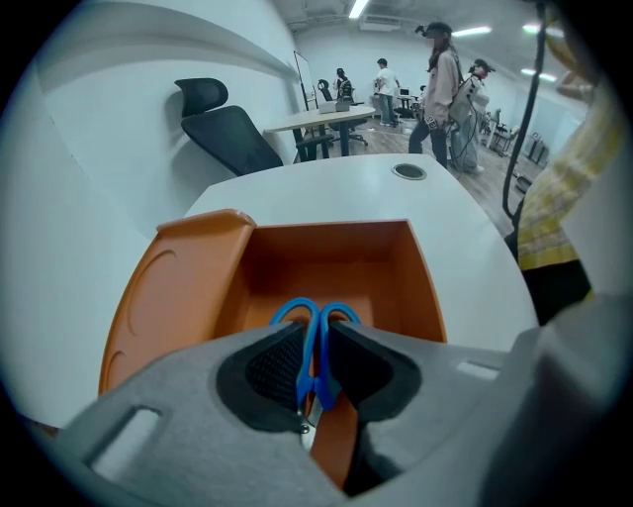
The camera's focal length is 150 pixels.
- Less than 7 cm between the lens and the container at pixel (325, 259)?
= No.
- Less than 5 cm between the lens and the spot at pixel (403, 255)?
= No.
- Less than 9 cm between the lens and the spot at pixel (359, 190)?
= No.
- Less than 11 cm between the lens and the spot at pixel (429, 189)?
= No.
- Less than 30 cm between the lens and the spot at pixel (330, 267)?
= Yes.
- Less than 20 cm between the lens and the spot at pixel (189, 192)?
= No.
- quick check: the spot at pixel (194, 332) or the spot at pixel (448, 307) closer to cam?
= spot at pixel (194, 332)
